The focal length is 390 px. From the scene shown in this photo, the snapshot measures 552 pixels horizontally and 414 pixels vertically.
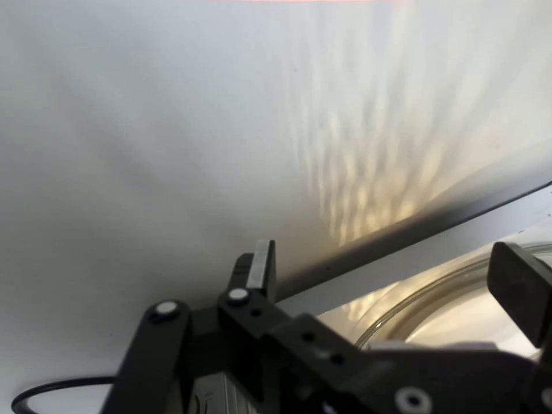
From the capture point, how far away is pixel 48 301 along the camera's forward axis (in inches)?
12.34

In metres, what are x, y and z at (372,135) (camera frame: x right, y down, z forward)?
(0.064, -0.047, 0.258)

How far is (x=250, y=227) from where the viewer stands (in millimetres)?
298

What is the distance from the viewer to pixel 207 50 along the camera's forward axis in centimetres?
20.5

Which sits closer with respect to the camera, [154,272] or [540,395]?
[540,395]

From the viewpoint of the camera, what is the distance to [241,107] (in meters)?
0.229

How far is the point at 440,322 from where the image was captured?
34.0 cm

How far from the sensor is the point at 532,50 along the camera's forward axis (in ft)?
0.772

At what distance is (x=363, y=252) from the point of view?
1.120 feet

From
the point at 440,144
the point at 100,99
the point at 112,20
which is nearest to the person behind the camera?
the point at 112,20

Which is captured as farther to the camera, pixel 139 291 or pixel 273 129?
pixel 139 291

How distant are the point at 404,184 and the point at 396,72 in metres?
0.093

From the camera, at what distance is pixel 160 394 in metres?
0.080

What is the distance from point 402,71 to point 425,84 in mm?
20

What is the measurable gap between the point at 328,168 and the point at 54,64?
165 millimetres

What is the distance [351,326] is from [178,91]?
0.237 meters

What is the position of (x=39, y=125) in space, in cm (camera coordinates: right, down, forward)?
(-12.5, -4.3, 21.8)

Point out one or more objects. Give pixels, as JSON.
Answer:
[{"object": "glass turntable", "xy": [458, 322]}]
